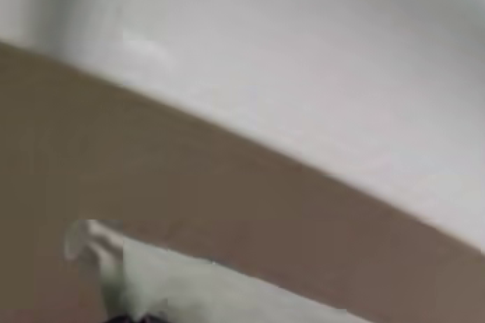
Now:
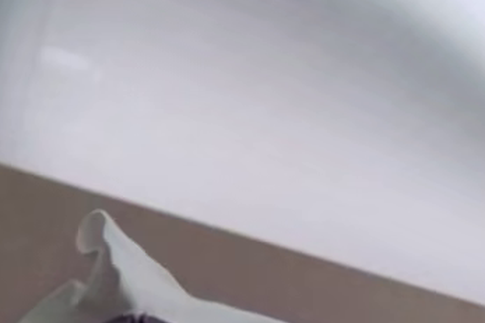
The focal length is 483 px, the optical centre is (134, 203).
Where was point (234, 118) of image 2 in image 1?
[298, 58]
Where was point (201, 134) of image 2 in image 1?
[269, 73]
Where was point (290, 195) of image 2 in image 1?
[347, 141]
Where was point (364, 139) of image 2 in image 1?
[414, 87]
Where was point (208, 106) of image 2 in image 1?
[276, 45]
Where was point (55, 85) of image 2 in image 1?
[142, 18]
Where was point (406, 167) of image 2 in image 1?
[453, 120]
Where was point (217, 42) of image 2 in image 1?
out of view
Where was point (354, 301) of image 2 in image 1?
[399, 234]
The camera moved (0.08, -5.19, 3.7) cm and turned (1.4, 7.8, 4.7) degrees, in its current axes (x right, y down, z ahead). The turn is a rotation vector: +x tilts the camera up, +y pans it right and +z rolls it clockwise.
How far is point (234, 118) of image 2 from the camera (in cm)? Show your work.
Same point in image 1: (298, 58)
Lens distortion: too large to triangulate
Depth by eye ~ 31.9 cm
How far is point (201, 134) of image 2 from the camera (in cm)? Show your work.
Same point in image 1: (269, 73)
Lens distortion: too large to triangulate
Depth by eye ~ 34.0 cm
